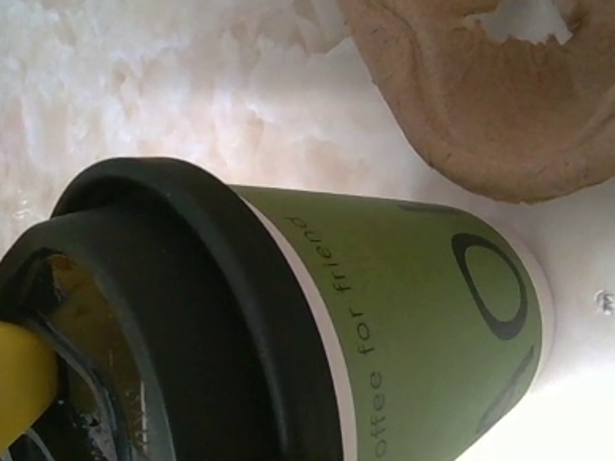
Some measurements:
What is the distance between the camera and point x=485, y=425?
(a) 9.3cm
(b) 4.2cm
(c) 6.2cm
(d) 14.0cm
d
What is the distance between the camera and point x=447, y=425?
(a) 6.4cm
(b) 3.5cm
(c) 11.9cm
c
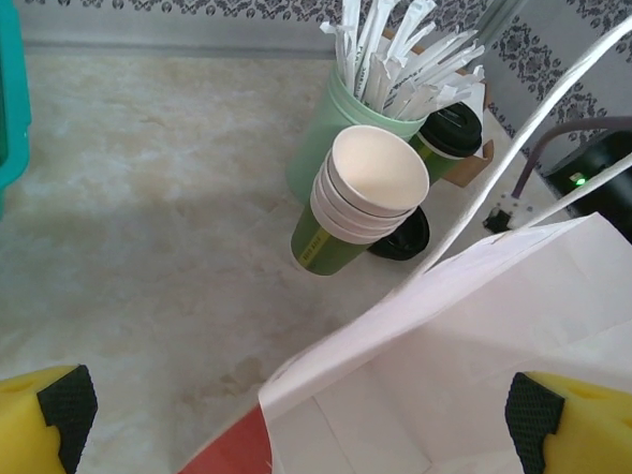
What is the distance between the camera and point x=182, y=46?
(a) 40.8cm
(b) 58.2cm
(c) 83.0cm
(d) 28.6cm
b
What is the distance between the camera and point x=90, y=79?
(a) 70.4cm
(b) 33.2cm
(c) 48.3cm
c
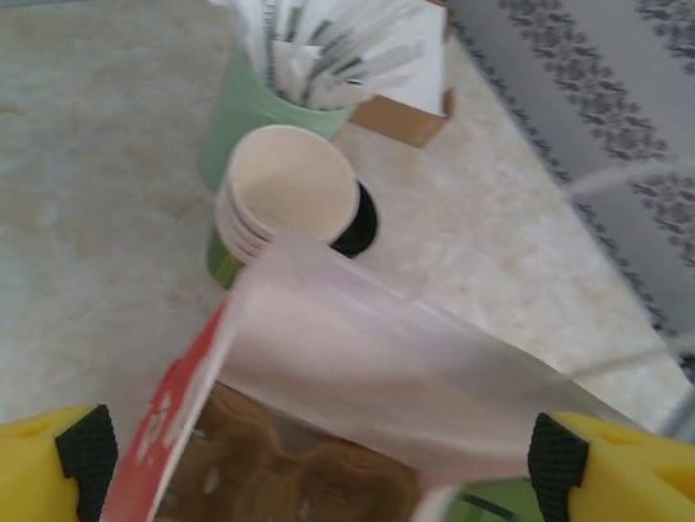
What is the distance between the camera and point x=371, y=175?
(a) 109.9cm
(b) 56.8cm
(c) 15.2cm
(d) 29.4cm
b
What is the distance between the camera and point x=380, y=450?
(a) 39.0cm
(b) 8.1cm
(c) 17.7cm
a
